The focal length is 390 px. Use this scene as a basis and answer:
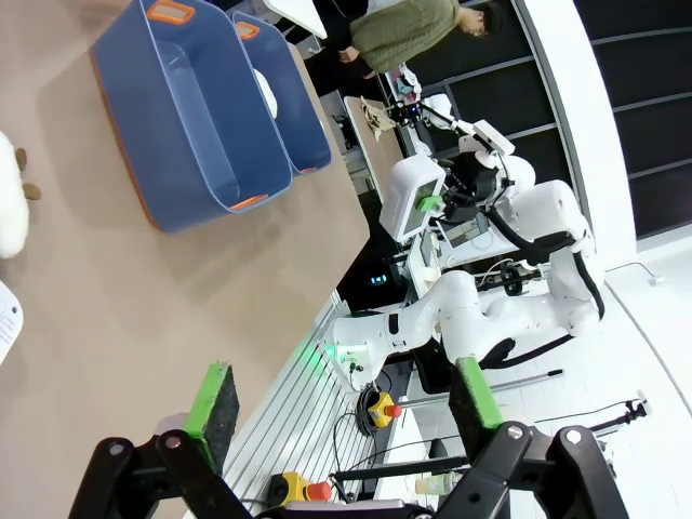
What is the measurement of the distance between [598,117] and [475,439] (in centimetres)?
383.8

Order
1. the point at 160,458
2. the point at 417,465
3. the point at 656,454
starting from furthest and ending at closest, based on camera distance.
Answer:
the point at 656,454
the point at 417,465
the point at 160,458

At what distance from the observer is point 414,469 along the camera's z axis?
728mm

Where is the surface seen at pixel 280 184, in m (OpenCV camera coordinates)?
(-0.086, -0.107, 0.507)

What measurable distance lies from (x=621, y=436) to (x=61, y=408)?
2.775 meters

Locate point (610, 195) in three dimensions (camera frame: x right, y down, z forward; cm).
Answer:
(254.9, -67.7, 314.0)

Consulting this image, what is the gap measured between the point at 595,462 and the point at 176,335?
15.29 inches

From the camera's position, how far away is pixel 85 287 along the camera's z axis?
11.42 inches

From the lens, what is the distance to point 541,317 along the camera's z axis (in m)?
0.778

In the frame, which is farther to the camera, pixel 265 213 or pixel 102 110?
pixel 265 213

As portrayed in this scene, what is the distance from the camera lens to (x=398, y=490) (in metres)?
1.070

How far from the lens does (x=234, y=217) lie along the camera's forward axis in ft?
1.749

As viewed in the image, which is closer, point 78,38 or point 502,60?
point 78,38

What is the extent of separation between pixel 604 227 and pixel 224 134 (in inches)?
153.32

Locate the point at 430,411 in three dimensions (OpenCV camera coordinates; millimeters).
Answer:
(677, 1159, 2925)

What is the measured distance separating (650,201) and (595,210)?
26.97 inches

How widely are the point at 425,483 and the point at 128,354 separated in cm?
122.2

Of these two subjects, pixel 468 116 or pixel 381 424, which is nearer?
pixel 381 424

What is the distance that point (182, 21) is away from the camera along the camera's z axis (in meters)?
0.410

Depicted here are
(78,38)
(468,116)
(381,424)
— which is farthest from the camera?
(468,116)

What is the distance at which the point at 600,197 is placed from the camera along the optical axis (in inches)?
124.98

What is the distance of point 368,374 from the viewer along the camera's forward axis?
3.348 ft

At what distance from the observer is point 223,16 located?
44.6 centimetres
